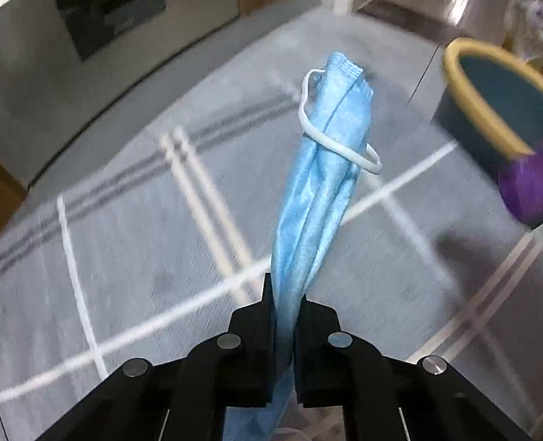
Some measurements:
The estimated depth of the grey tablecloth at (x=129, y=242) from the camera is twenty-one centimetres.
Checking the spot at (x=178, y=110) against the spot at (x=270, y=183), the farther from the camera turns out to be the spot at (x=178, y=110).
The spot at (x=475, y=280) sits eighteen centimetres from the camera.
The z-distance from the camera to the spot at (x=151, y=388) is six centimetres.
Of the two, the spot at (x=410, y=344) and the spot at (x=365, y=238), the one nearest the camera is the spot at (x=410, y=344).
A string stretched from the spot at (x=410, y=344) to the grey tablecloth at (x=129, y=242) would measure twenty-one centimetres.
Seen from the camera, the spot at (x=238, y=367) lies at a depth of seven centimetres.
